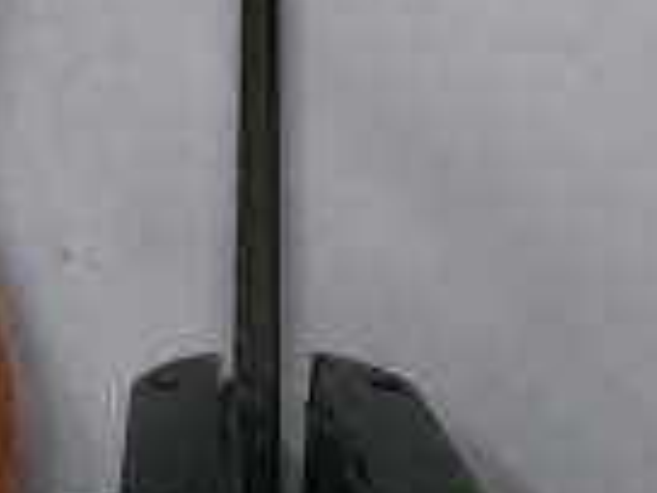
**Judge whether pixel column 355, row 408 lies more than 4 in away from the camera.**
No

**How far back from the lens is pixel column 74, row 7 (inches)?**
5.2

**Find the depth of pixel column 282, row 258. Give it in inches.**
4.8

**Depth to pixel column 200, row 355, please. Give it in inches.**
4.3

